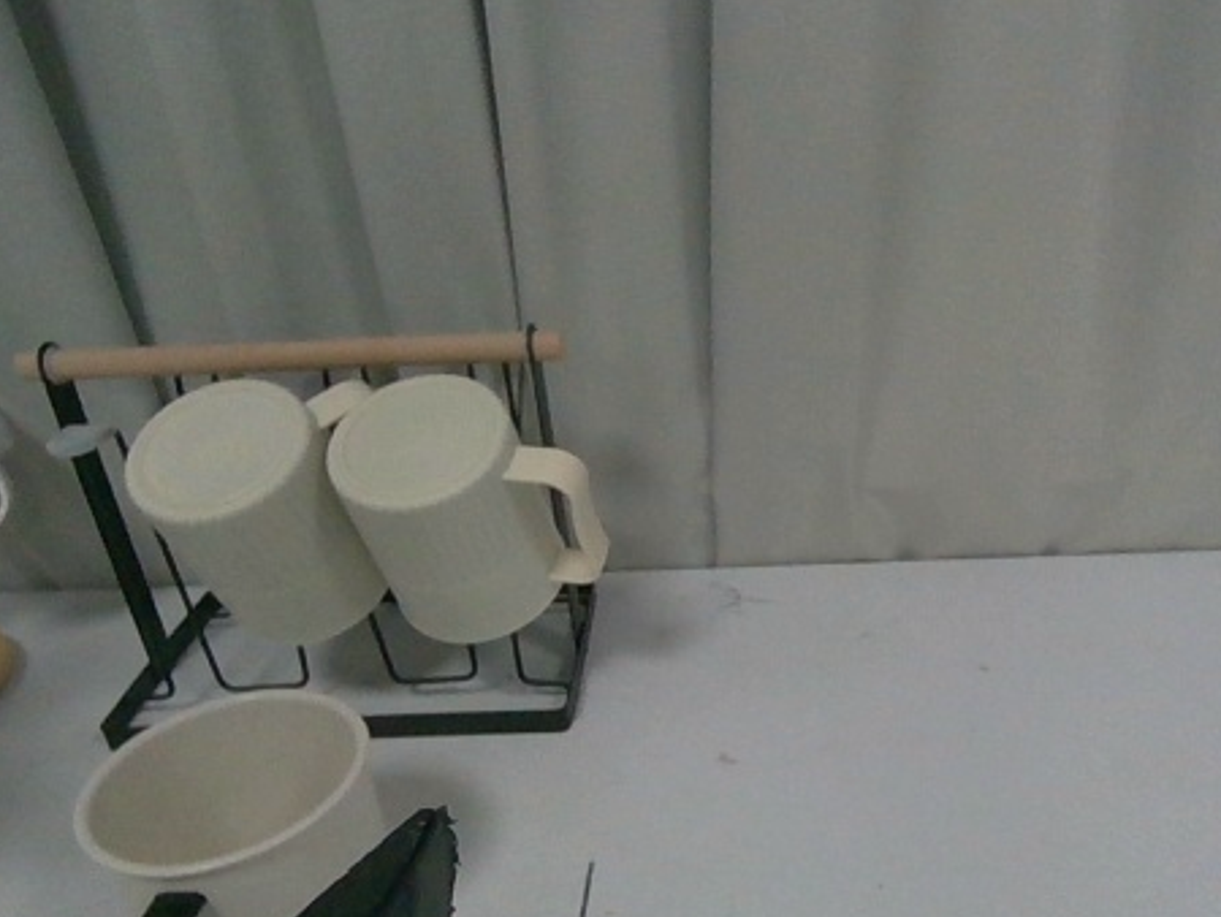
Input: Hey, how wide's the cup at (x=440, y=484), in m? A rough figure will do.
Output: 0.09m
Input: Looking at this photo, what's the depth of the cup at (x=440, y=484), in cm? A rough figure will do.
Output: 42cm
